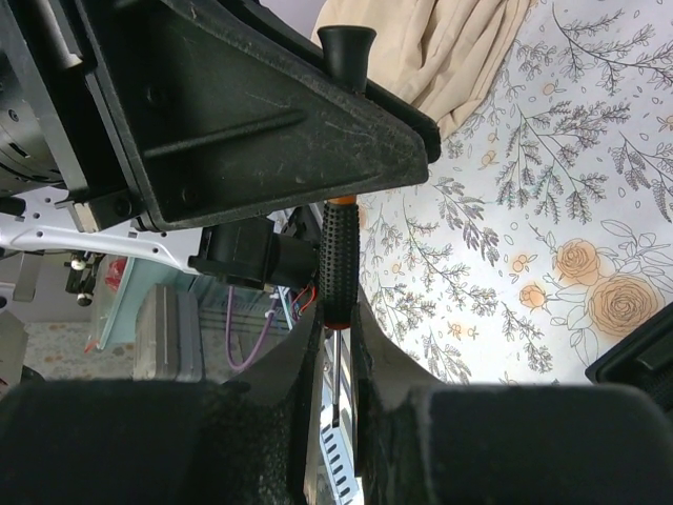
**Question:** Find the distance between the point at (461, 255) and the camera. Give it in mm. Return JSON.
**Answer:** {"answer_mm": 353}

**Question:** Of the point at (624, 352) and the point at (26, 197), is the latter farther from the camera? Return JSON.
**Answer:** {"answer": true}

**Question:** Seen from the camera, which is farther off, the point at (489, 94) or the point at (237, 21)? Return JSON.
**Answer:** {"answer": "point at (489, 94)"}

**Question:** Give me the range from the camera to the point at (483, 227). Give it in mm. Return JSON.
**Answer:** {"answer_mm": 341}

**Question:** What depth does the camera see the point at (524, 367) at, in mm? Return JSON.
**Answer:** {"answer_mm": 290}

